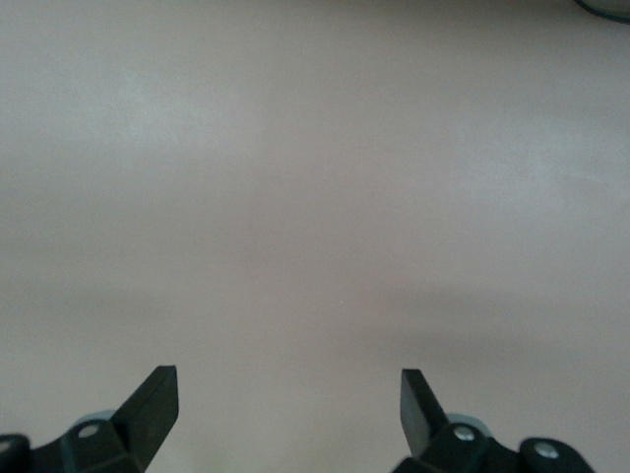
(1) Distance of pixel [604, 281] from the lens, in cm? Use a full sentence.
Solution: Pixel [604, 281] is at a depth of 59.6 centimeters.
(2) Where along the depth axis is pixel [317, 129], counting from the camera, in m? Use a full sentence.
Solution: Seen from the camera, pixel [317, 129] lies at a depth of 0.560 meters.
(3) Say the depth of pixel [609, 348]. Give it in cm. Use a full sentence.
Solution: The distance between the lens and pixel [609, 348] is 61.1 centimeters.
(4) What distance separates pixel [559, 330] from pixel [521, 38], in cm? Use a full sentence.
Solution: The distance of pixel [559, 330] from pixel [521, 38] is about 45.0 centimeters.
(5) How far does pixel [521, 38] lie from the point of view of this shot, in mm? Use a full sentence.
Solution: The camera sees pixel [521, 38] at a depth of 545 millimeters.
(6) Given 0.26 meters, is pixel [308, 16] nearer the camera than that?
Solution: no
